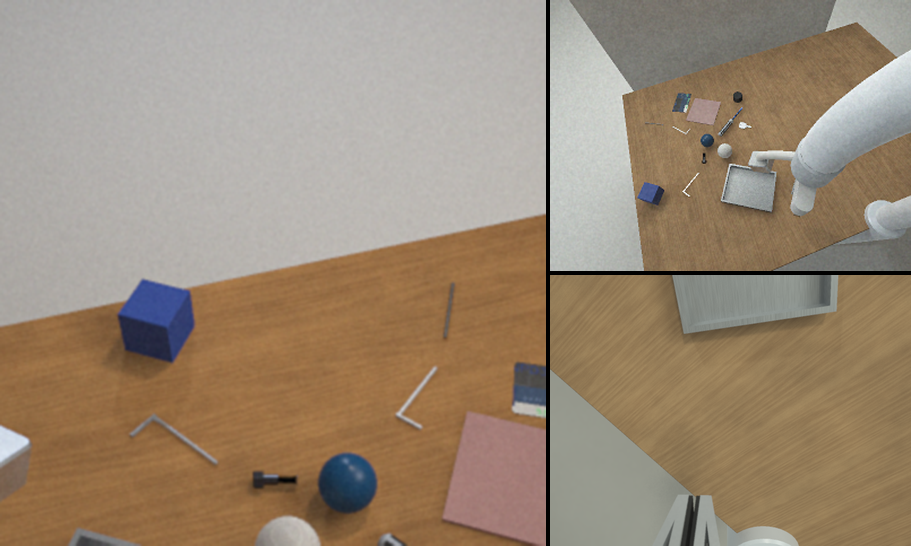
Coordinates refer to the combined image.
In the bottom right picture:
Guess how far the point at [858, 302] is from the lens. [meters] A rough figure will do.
Looks like 0.22 m.

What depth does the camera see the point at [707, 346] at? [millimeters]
I'd say 231 mm.

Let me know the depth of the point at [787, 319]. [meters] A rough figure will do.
0.22 m.

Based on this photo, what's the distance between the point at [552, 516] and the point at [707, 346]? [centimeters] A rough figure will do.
Best guess: 138 cm.

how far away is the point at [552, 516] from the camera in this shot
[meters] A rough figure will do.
It's 1.21 m away.

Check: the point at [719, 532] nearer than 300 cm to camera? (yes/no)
Yes

